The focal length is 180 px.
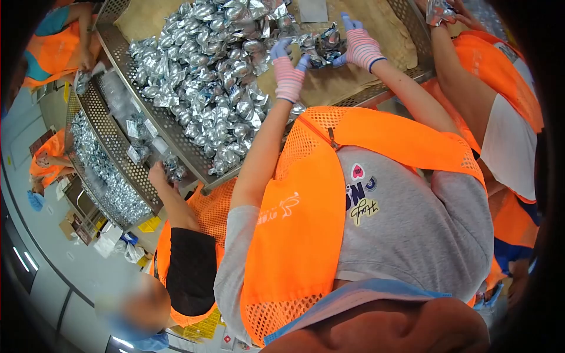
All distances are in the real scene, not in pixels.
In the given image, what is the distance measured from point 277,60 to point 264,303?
0.443 m

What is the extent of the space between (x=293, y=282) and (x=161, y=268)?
1.652 ft

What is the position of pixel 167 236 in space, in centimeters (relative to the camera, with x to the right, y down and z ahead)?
(-33.6, 20.1, 48.4)

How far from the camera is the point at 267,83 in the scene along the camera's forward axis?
19.41 inches

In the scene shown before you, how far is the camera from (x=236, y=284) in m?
0.213

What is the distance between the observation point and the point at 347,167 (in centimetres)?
22.4

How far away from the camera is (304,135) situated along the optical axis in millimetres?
308

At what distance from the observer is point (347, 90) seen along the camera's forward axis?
45.4 centimetres

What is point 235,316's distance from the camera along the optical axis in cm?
18.5

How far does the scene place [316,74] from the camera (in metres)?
0.442

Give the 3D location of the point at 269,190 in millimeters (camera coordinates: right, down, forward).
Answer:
(-3, 26, 287)

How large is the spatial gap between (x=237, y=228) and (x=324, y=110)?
254 mm

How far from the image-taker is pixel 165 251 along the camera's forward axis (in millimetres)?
462

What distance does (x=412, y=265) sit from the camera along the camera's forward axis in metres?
0.117

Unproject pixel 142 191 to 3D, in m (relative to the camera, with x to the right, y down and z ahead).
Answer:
(-0.604, 0.084, 0.679)

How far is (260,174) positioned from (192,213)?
0.304 metres
